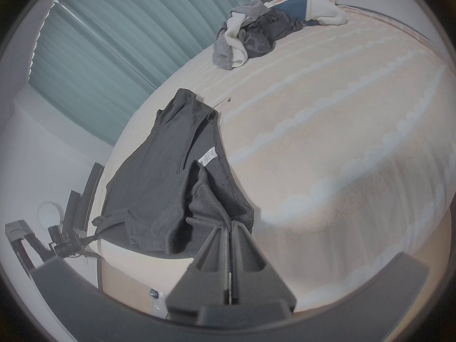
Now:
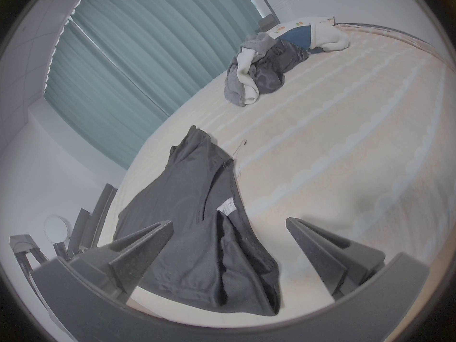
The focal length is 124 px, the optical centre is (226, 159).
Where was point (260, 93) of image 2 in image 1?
[249, 56]
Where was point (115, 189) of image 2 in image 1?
[103, 167]
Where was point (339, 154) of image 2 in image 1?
[324, 106]
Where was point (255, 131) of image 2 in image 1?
[240, 88]
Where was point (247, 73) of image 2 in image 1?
[236, 37]
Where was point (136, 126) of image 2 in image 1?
[122, 100]
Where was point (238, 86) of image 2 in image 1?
[226, 48]
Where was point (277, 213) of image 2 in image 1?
[257, 161]
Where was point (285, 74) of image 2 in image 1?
[276, 41]
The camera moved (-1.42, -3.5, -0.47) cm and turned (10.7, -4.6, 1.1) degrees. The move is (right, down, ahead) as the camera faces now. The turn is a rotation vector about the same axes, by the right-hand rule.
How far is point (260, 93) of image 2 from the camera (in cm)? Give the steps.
In image 1: (249, 56)
Lens distortion: too large to triangulate
Depth ~ 30.3 cm
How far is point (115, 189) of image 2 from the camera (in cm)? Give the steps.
In image 1: (103, 167)
Lens distortion: too large to triangulate
Depth ~ 180.8 cm
